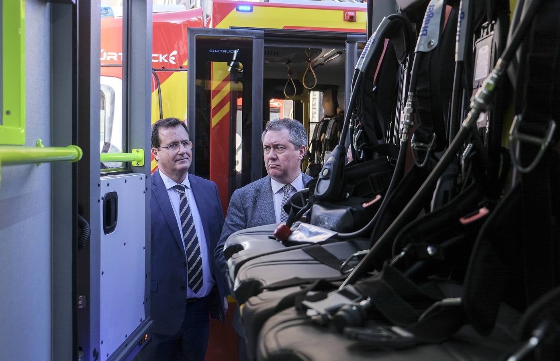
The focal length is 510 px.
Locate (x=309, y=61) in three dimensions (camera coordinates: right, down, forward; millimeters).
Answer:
(292, -1176, 5023)

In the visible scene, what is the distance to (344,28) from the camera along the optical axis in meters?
4.20

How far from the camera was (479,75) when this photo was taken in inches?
38.4

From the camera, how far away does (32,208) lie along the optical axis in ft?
4.76

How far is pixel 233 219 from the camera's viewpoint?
2.87 m

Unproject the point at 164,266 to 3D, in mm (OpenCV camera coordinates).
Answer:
(-659, 496, 2904)

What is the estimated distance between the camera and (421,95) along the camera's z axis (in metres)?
1.11

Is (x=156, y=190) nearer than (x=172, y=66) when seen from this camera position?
Yes

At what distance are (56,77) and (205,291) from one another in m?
1.78

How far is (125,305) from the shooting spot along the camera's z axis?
229 centimetres

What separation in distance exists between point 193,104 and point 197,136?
0.83 ft

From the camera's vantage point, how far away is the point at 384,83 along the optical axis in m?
1.45

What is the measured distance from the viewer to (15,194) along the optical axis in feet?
4.43

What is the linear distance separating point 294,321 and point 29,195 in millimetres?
996

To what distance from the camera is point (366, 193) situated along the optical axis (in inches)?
49.3

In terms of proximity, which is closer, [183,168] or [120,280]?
[120,280]

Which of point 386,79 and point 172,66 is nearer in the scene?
point 386,79

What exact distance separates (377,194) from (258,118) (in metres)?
2.71

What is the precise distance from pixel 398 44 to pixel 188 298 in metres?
2.11

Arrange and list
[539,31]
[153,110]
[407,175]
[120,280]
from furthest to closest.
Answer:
1. [153,110]
2. [120,280]
3. [407,175]
4. [539,31]

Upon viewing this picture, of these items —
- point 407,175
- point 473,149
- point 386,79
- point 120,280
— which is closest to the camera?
point 473,149

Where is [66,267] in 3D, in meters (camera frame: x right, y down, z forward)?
(-0.67, 0.27, 1.58)

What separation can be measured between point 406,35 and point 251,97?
2.63 metres
